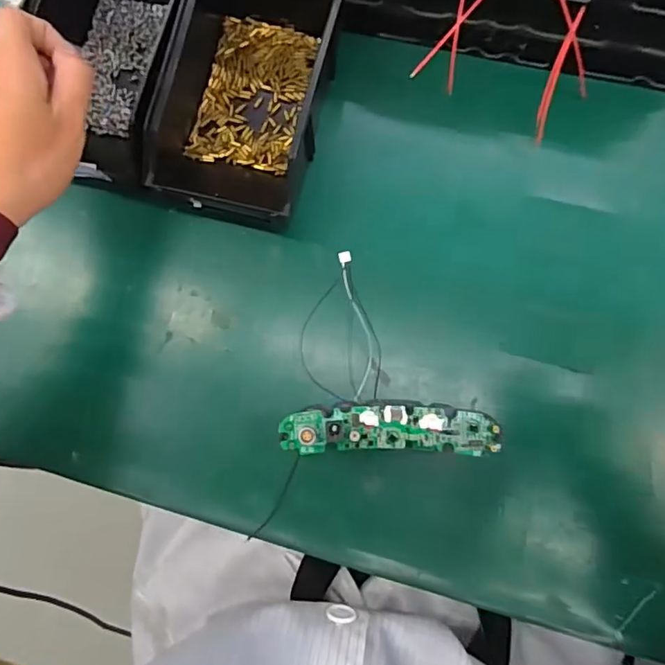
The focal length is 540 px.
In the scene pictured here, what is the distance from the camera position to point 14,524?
75.2 cm

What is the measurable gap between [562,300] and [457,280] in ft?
0.258

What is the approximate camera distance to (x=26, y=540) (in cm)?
75.9

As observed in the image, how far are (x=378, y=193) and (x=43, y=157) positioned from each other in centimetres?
22.6

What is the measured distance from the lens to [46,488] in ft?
2.575

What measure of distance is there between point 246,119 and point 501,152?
0.636 feet

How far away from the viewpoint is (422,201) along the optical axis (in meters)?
0.399

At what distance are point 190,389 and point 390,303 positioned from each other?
0.517ft

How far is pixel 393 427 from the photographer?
0.992 feet

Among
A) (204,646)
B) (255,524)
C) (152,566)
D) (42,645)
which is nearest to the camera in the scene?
(204,646)

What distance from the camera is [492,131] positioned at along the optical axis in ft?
1.341

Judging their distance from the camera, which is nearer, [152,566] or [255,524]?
[255,524]

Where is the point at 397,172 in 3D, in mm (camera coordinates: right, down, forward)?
(48, -121, 401)

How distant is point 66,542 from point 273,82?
0.733m

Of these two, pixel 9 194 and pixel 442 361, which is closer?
pixel 9 194

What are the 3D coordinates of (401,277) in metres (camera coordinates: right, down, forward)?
(0.050, -0.041, 0.393)

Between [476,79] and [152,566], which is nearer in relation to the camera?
[476,79]

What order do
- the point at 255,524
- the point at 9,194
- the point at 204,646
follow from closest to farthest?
1. the point at 9,194
2. the point at 204,646
3. the point at 255,524

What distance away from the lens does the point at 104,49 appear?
0.399 metres

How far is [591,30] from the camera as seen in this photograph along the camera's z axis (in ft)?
1.208

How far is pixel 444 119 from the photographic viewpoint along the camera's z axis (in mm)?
409

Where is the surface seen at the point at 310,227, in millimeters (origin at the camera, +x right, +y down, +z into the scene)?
(-16, -78, 392)

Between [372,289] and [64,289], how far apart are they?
9.15 inches
